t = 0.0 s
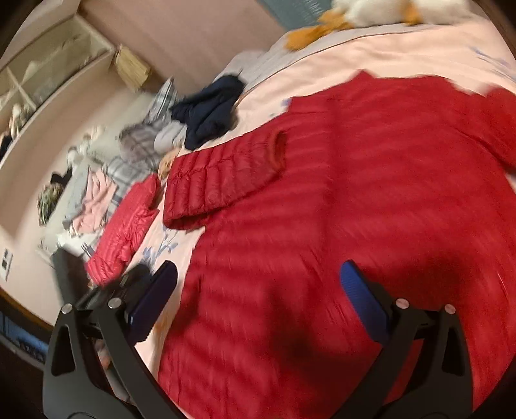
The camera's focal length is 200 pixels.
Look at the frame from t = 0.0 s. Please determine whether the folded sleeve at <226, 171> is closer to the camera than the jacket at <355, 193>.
No.
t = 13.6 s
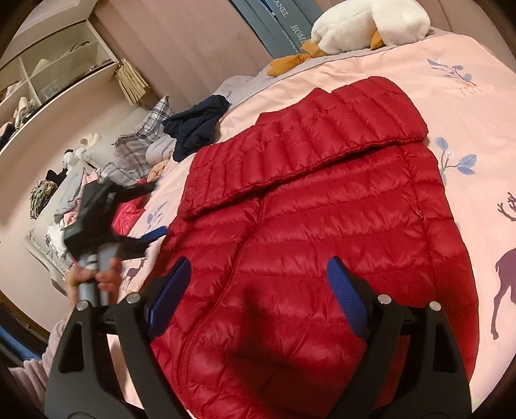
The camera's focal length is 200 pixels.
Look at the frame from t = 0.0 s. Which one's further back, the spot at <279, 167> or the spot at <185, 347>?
spot at <279, 167>
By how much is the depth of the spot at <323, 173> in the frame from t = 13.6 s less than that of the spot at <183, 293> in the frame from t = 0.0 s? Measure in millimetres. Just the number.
59
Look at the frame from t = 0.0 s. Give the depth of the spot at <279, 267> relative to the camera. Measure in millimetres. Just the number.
186
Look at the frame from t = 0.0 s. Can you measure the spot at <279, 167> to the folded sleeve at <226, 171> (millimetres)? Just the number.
103
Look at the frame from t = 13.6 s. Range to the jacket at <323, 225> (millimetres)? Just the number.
166
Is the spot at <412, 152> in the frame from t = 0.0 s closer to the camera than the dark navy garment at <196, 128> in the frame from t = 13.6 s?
Yes.
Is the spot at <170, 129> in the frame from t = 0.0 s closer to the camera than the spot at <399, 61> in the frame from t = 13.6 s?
No.
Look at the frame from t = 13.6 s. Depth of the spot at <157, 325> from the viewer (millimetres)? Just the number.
64
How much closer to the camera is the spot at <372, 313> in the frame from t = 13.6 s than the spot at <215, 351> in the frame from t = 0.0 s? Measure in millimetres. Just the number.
98
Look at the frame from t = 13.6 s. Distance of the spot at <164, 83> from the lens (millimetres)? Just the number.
1330
